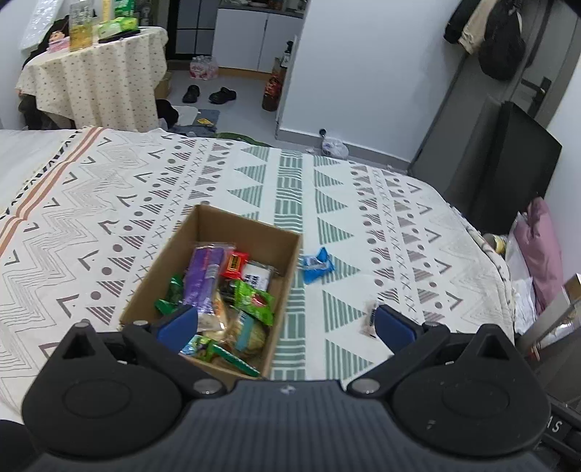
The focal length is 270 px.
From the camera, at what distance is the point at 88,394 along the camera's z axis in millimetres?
45

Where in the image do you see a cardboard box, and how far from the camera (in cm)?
[280, 261], 39.1 cm

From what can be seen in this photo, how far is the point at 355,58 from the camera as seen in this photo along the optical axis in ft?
3.89

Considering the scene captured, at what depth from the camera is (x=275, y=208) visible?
0.53 m

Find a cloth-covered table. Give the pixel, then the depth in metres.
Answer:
(90, 72), 0.541 metres

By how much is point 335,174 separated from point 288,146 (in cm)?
102.4

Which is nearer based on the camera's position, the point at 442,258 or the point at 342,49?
the point at 442,258

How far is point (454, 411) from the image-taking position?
0.04 meters

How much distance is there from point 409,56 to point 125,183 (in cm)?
150.6

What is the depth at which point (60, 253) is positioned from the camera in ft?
1.14

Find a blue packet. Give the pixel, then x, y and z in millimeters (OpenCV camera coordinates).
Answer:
[316,264], at (47, 35, 419)

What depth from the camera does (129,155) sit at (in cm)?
55.7

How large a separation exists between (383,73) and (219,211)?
1.41 meters

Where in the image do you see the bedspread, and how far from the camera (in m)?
[109, 217], 0.425 m

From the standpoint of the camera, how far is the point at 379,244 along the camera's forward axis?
0.51 meters

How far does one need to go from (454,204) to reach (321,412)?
0.84m

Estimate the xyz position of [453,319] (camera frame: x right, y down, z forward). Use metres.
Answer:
(0.309, 0.143, 0.416)

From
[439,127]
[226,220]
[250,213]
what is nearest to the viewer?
[226,220]

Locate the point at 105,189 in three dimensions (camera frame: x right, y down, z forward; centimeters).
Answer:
(-38.4, -11.1, 47.1)

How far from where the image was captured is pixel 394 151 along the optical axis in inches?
63.60

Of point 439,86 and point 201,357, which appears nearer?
point 201,357
